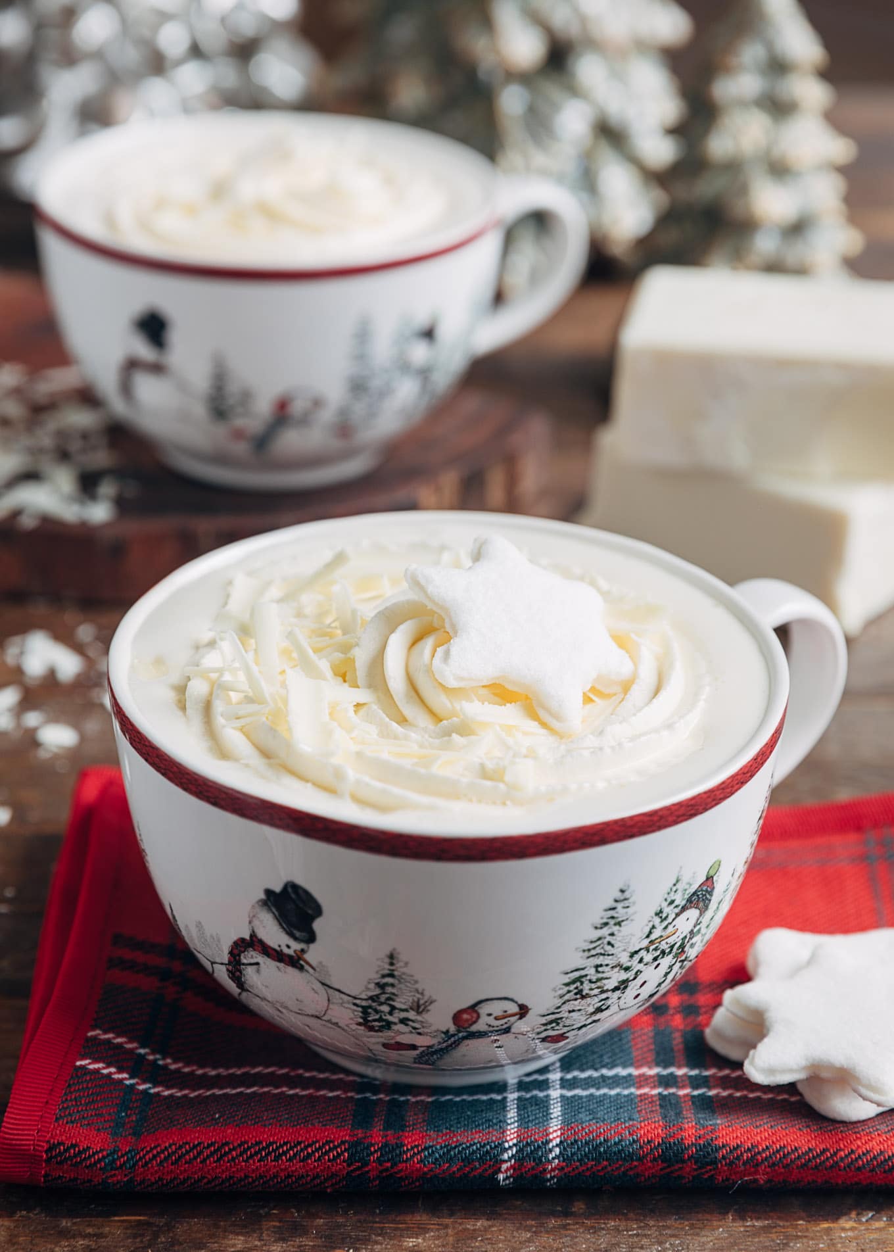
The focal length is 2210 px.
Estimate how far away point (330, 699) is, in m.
0.37
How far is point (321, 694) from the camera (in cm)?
36.7
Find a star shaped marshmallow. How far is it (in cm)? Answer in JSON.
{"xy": [521, 630], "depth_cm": 37.2}
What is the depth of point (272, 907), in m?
0.36
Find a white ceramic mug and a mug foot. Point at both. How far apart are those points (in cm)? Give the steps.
White ceramic mug: at (460, 879), depth ≈ 34.6 cm
Mug foot: at (430, 1073), depth ≈ 39.2 cm
Difference across the image ≈ 4.0 cm
Depth difference = 39.2 - 34.6 = 4.6 cm
Distance = sqrt(difference across the image^2 + depth difference^2) = sqrt(4.0^2 + 4.6^2) = 6.1 cm
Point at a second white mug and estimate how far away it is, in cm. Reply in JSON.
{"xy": [292, 327], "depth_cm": 57.0}
